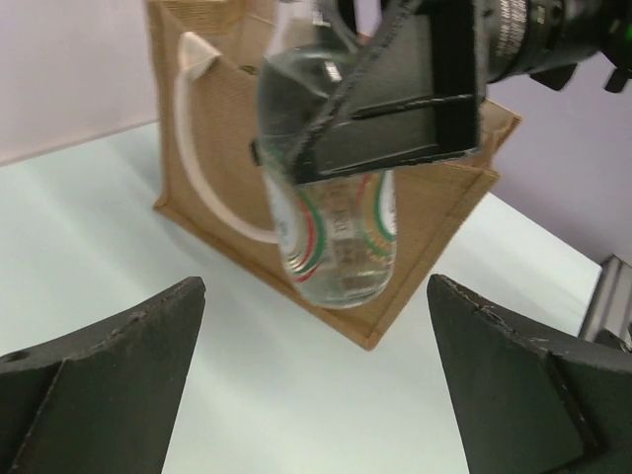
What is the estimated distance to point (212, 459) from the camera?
336mm

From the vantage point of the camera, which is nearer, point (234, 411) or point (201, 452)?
point (201, 452)

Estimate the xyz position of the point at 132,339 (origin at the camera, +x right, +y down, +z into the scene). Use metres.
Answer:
(-0.046, 0.024, 0.094)

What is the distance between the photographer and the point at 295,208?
0.181m

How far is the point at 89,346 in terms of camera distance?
0.275 feet

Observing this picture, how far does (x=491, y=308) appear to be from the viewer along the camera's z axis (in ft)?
0.354

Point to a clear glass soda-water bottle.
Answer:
(336,248)

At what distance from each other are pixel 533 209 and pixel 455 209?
55.2cm

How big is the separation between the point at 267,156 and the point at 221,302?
295 mm

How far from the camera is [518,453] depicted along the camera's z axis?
0.276ft

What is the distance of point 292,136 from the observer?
6.53 inches

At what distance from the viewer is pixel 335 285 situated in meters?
0.200

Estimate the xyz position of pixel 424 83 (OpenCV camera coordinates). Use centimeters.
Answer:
(4.3, -6.4, 15.8)

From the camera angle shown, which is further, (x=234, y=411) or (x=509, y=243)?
(x=509, y=243)

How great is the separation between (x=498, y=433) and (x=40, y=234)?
0.504 metres

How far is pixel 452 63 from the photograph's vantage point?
154 mm

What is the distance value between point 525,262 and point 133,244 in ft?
1.929
